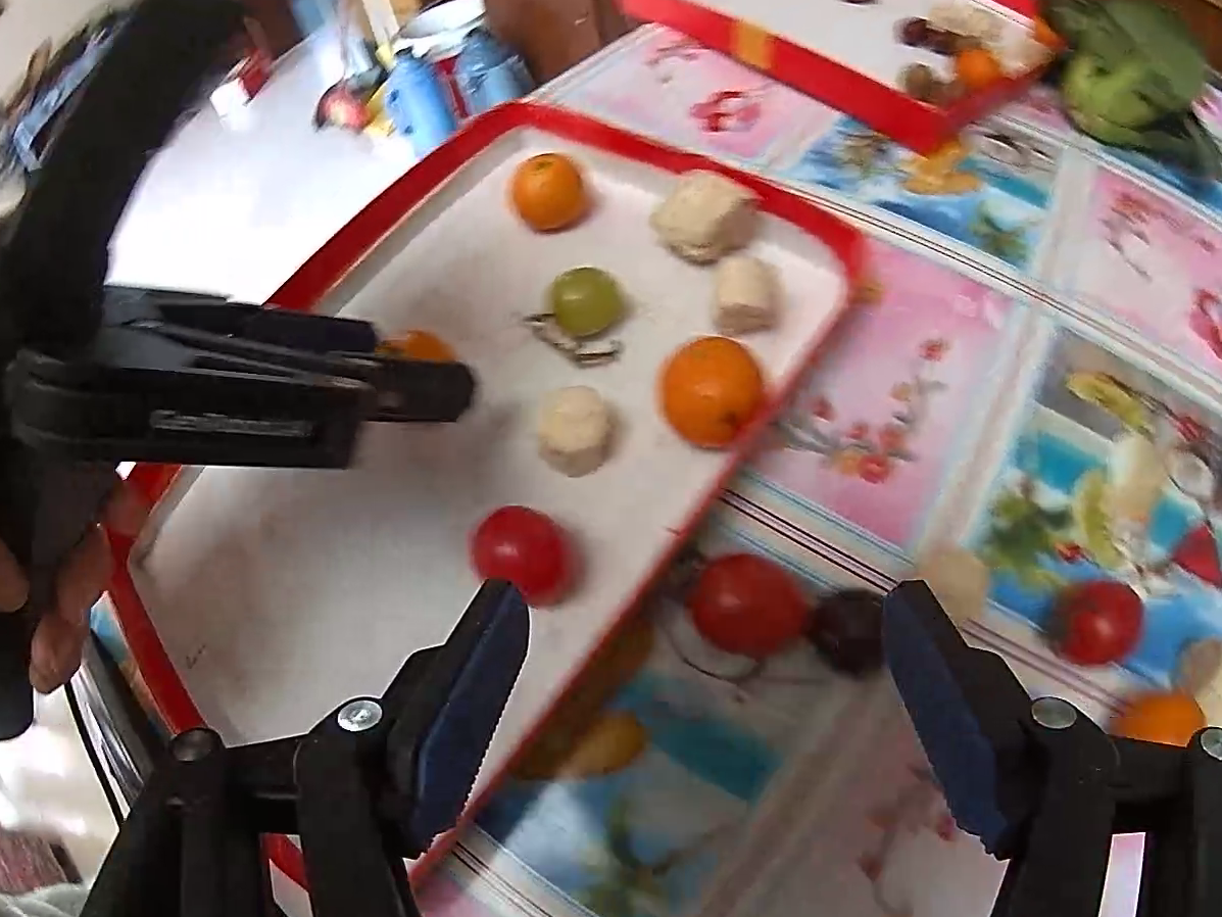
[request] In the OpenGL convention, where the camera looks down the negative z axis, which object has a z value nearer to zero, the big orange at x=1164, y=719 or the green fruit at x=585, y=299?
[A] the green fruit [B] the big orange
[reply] B
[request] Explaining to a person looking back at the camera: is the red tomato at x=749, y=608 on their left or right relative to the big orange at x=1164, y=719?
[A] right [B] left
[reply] A
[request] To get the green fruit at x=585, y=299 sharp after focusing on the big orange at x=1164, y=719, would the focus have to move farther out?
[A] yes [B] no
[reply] A
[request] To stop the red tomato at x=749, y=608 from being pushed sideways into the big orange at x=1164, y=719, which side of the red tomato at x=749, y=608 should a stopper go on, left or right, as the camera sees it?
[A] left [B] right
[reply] B
